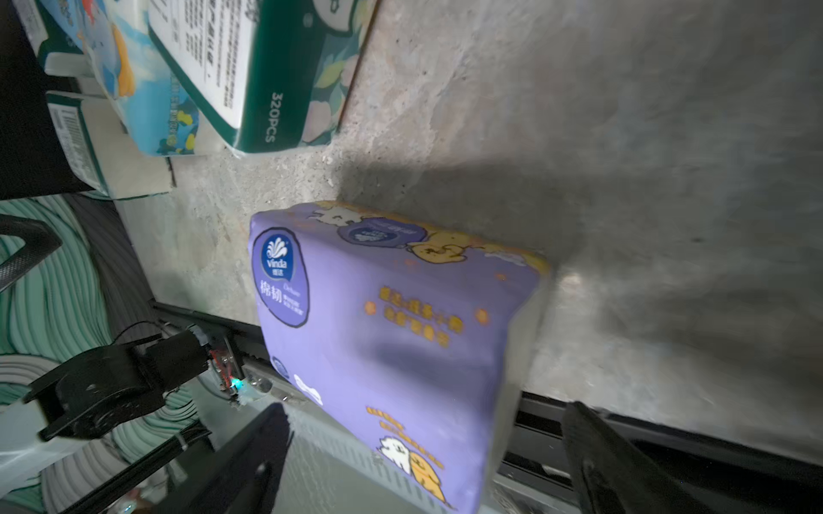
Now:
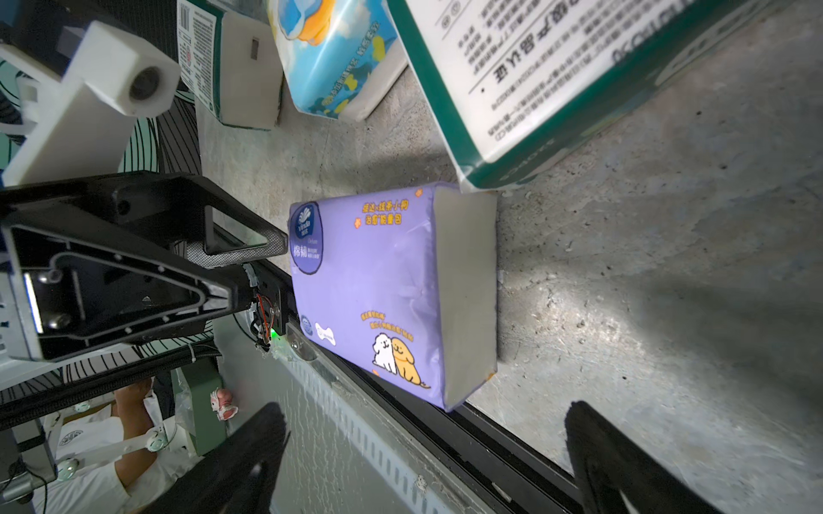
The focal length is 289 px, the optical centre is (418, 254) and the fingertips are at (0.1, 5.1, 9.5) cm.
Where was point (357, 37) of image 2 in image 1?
[164, 77]
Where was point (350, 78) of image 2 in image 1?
[181, 114]
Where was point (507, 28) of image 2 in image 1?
[199, 24]
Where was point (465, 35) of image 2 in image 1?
[186, 40]
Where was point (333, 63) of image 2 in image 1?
[154, 105]
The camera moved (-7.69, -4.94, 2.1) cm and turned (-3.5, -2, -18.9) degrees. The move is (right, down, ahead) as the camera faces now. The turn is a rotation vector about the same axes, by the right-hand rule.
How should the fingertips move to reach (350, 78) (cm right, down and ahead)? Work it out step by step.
Match in image 1: (181, 114)
Lens distortion: small
Corrected for the turn = (181, 114) rotated by (3.5, 2, 18.9) degrees = (249, 26)
Shift in x = 249 − 350 = -101 px
Pixels from centre = 249 − 418 = -169 px
Depth = (focal length × move right − pixels from centre × move ahead) ÷ shift = (289 × (-7.69) − (-169) × 2.1) ÷ (-101) = (-2222.41 − (-354.9)) ÷ (-101) = -1867.51 ÷ (-101) = 18.5 cm
Right of the camera ≈ -4.4 cm
Down from the camera ≈ -10.5 cm
Offset = (right, down, depth) − fingertips = (-4.4, -10.5, 18.5) − (0.1, 5.1, 9.5) = (-4.5, -15.6, 9.0) cm
Between the fingers? no
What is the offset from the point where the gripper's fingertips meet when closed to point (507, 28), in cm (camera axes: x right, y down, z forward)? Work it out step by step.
Match in image 1: (199, 24)
Lens distortion: small
Corrected for the turn = (199, 24) rotated by (3.5, 2, 18.9) degrees = (293, -61)
Shift in x = 293 − 507 = -214 px
Pixels from centre = 293 − 418 = -125 px
Depth = (focal length × move right − pixels from centre × move ahead) ÷ shift = (289 × (-7.69) − (-125) × 2.1) ÷ (-214) = (-2222.41 − (-262.5)) ÷ (-214) = -1959.91 ÷ (-214) = 9.2 cm
Right of the camera ≈ 2.8 cm
Down from the camera ≈ -6.7 cm
Offset = (right, down, depth) − fingertips = (2.8, -6.7, 9.2) − (0.1, 5.1, 9.5) = (2.7, -11.8, -0.3) cm
Between the fingers? no
